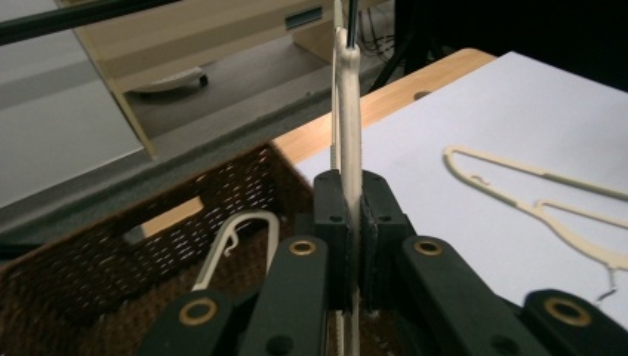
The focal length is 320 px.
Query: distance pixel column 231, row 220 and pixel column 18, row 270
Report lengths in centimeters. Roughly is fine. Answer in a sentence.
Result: The actual distance between pixel column 231, row 220 and pixel column 18, row 270 is close to 18 cm.
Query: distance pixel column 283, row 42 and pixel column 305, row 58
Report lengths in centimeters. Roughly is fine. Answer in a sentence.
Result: The actual distance between pixel column 283, row 42 and pixel column 305, row 58 is close to 29 cm.
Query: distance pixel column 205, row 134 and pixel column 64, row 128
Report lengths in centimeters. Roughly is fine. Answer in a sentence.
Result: The actual distance between pixel column 205, row 134 and pixel column 64, row 128 is close to 54 cm.
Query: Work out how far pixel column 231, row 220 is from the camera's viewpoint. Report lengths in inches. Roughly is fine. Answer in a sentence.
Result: Pixel column 231, row 220 appears at a camera distance of 14 in.
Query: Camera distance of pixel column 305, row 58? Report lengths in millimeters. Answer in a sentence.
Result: Pixel column 305, row 58 lies at roughly 2002 mm from the camera.
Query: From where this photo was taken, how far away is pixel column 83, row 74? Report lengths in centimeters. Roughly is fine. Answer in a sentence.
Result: Measured from the camera, pixel column 83, row 74 is 111 cm away.
